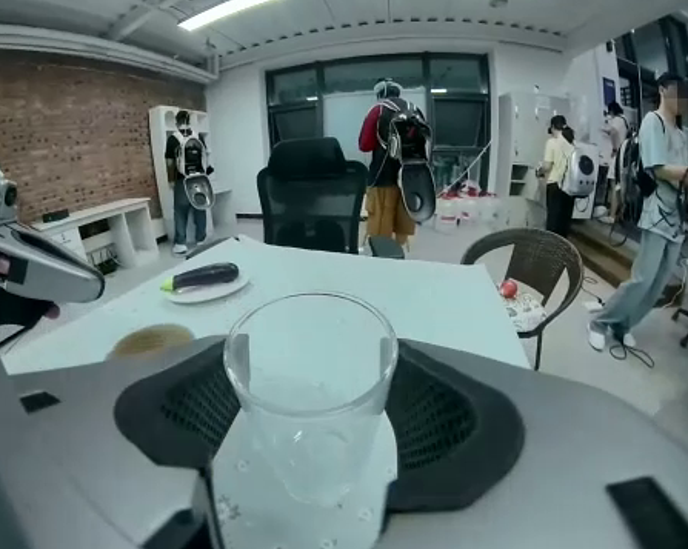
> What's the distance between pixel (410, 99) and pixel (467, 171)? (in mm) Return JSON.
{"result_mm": 1340}
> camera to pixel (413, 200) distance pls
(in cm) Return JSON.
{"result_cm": 166.0}
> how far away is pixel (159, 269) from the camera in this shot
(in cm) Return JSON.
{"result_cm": 202.0}
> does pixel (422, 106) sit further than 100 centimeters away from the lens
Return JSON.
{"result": true}
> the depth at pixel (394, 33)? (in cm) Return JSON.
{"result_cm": 202.2}
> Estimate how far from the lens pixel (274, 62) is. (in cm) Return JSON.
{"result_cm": 253.2}
